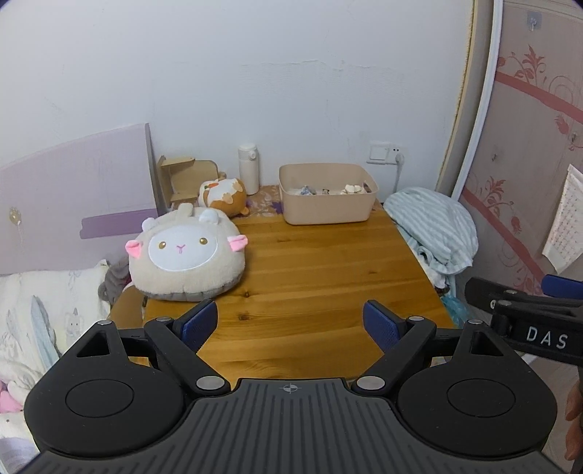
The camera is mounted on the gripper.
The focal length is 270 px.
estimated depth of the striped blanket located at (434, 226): 812 millimetres
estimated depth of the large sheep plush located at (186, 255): 540 millimetres
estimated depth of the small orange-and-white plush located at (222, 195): 787 millimetres
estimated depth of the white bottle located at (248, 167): 877 millimetres
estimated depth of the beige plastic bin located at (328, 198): 755 millimetres
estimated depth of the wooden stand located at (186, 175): 884 millimetres
